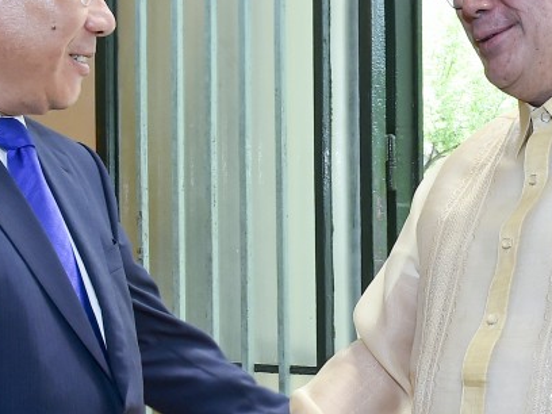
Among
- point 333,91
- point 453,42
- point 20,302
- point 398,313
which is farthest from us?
point 453,42

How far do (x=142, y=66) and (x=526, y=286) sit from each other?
2.03m

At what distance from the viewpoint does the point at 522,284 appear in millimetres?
1699

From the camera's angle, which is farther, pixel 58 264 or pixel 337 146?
pixel 337 146

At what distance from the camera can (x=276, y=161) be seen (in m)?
3.30

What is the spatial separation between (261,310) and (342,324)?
0.90 ft

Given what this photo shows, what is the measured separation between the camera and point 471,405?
168 cm

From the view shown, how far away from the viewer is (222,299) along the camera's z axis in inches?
137

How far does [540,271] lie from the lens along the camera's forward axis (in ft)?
5.54

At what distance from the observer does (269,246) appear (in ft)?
11.2

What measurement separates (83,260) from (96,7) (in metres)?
0.36

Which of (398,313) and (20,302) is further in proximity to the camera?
(398,313)

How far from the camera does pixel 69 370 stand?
1.69 metres

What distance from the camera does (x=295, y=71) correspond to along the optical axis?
131 inches

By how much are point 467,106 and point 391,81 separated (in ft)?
20.8

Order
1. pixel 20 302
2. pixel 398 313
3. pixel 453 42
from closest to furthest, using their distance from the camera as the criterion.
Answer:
pixel 20 302
pixel 398 313
pixel 453 42

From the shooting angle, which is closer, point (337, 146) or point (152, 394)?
point (152, 394)

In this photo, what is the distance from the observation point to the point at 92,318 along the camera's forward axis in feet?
5.90

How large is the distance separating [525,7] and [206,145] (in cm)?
180

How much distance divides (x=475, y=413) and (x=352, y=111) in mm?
1626

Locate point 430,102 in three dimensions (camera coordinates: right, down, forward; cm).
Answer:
(110, -74, 922)

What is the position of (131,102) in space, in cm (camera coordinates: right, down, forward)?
(-40, -29, 364)

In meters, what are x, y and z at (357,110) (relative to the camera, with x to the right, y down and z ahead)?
(0.20, -0.24, 3.22)
